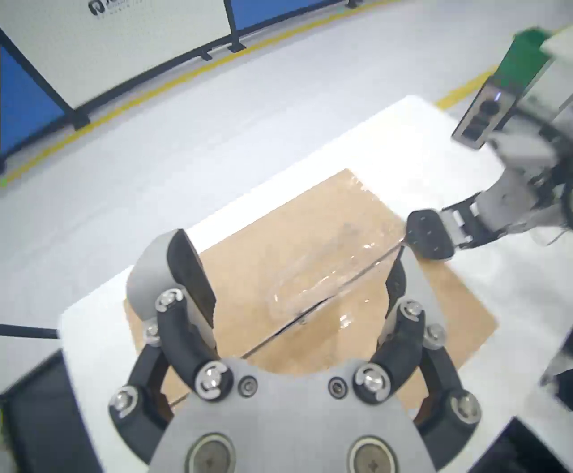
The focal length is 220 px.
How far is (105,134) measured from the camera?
5.091 ft

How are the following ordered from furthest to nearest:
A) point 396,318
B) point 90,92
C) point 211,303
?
1. point 90,92
2. point 211,303
3. point 396,318

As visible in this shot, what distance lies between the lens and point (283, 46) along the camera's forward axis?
190.1cm

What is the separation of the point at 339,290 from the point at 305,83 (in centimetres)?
190.6

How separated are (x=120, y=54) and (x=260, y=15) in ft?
4.152

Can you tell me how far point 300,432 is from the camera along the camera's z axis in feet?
0.158

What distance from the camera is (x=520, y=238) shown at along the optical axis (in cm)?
39.3

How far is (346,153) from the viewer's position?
49.4 cm

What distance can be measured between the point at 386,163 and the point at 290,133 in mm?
1111

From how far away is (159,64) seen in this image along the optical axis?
67.20 inches

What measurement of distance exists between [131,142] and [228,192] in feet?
3.077

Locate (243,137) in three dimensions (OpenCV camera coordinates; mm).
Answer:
(-330, -673, 1441)

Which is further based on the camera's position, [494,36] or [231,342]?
[494,36]

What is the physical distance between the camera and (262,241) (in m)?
0.248

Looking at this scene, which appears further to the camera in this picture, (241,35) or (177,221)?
(241,35)

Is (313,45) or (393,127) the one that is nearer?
(393,127)

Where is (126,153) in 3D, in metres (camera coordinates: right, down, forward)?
(-1.176, -0.583, 1.451)

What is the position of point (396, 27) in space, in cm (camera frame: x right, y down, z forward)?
(102.8, -206.4, 195.3)

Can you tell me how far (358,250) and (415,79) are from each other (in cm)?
207.3

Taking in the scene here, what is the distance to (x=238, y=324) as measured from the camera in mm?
210

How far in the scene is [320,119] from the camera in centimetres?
146.8

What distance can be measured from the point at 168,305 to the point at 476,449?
1.506 ft

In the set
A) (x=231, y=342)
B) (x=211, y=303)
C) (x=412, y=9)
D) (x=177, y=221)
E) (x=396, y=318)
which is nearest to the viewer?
(x=396, y=318)
